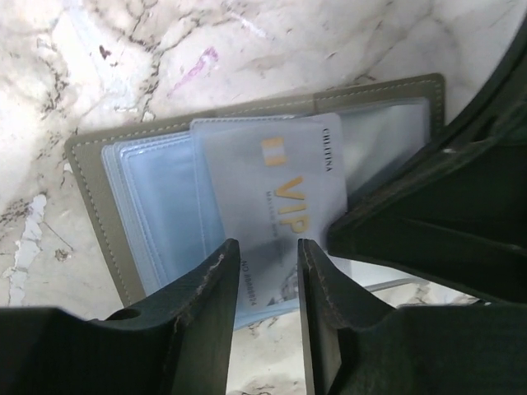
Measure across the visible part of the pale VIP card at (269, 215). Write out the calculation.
Real span ~ 5.4 cm
Edge pixels: (223, 223), (346, 202)
Apparent span = sqrt((346 - 223)**2 + (223 - 202)**2) = 125 px
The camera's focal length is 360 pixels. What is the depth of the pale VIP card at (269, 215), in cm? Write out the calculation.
Distance from the camera = focal length * real span / apparent span = 360 * 5.4 / 125 = 15.6 cm
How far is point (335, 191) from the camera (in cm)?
15.5
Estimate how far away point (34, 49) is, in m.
0.127
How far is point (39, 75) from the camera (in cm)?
12.9
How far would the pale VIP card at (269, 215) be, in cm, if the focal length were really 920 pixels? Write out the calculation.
Distance from the camera = focal length * real span / apparent span = 920 * 5.4 / 125 = 39.7 cm
